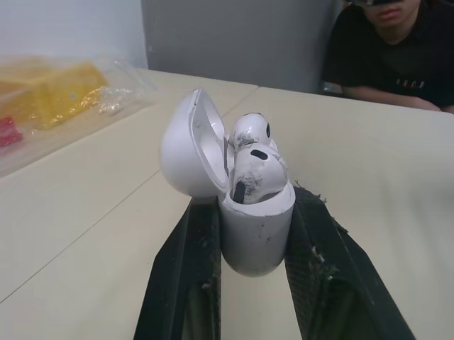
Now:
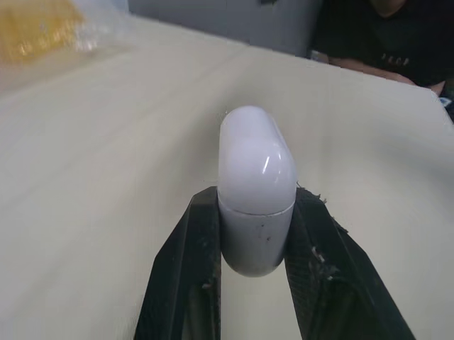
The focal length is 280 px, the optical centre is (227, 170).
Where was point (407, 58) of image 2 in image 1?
[422, 81]
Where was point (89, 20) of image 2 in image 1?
[112, 84]
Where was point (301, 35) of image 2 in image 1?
[312, 70]
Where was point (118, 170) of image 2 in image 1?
[139, 229]
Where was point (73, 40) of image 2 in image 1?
[98, 103]
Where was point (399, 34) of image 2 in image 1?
[410, 59]
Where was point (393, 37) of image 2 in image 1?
[404, 63]
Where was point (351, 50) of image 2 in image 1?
[363, 79]
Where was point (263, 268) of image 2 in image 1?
on the gripper
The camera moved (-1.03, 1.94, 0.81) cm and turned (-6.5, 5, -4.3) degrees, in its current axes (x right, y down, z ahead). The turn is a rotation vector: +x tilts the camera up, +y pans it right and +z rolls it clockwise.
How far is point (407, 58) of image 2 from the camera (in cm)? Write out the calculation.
Match in image 1: (422, 81)
Lens distortion: small
Corrected for the turn = (422, 81) rotated by (6.5, -5, 4.3) degrees = (401, 65)
Parallax in y = 65 - 58 = 7 px, too small to triangulate
Estimated depth: about 86.0 cm
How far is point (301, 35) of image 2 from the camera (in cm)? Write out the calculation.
Match in image 1: (312, 70)
Lens distortion: small
Corrected for the turn = (312, 70) rotated by (6.5, -5, 4.3) degrees = (298, 42)
Parallax in y = 42 - 35 = 7 px, too small to triangulate
Estimated depth: about 87.8 cm
